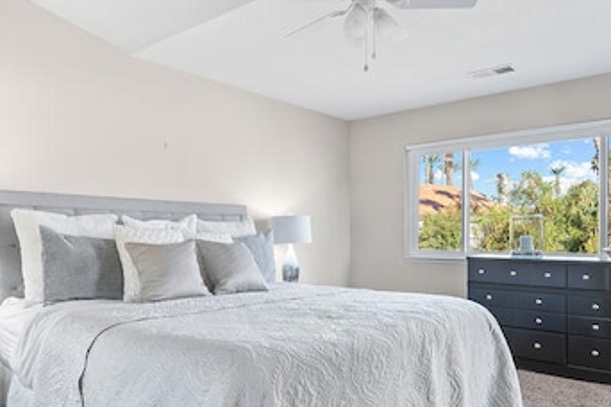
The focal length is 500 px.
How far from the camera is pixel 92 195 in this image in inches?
144

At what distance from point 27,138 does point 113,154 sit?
0.58 metres

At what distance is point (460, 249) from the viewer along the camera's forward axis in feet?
16.6

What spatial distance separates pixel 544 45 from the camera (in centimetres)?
357

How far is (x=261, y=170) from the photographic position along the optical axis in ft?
16.1

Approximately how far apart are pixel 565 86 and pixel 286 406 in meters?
4.03

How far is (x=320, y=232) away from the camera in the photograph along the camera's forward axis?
5.46 meters

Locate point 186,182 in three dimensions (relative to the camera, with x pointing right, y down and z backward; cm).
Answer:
(-98, -15, -427)

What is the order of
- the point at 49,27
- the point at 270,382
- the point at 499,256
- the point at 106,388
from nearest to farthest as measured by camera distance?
the point at 270,382 < the point at 106,388 < the point at 49,27 < the point at 499,256

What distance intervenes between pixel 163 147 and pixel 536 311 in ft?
10.8

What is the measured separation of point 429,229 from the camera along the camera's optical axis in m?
5.29

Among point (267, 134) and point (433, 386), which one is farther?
point (267, 134)

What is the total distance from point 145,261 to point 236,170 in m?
1.96

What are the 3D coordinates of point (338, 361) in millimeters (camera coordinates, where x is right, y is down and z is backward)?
(119, 560, -1702)

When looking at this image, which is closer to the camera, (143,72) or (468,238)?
(143,72)

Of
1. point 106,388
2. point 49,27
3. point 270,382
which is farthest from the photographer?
point 49,27

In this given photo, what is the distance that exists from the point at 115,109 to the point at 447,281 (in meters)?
3.43

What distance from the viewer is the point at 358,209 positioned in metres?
5.79

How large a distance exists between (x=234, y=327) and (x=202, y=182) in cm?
257

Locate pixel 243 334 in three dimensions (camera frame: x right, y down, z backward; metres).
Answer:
(-0.22, 0.49, -1.83)

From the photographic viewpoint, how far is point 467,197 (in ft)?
16.6

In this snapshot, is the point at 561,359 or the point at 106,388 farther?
the point at 561,359

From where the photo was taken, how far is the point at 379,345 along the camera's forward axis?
6.22 ft
